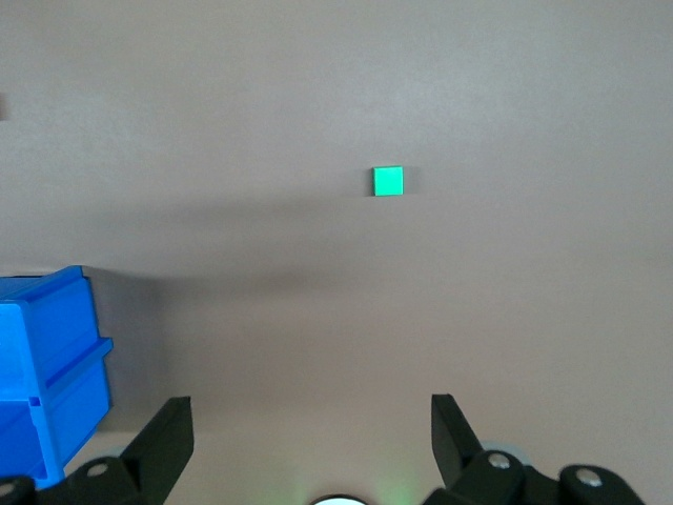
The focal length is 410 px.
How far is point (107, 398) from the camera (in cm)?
63.6
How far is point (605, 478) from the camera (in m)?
0.09
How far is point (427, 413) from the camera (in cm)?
63.2
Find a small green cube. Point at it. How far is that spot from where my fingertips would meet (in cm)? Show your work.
Where the fingertips would meet: at (312, 402), depth: about 16.4 cm
Small green cube: at (389, 178), depth: about 51.7 cm
Forward = object depth - fingertip depth = 51.7 - 16.4 = 35.3 cm
Right of the fingertips: about 7.5 cm
Down from the fingertips: about -15.6 cm
Total distance = sqrt(forward^2 + right^2 + down^2) = sqrt(35.3^2 + 7.5^2 + (-15.6)^2) = 39.3 cm
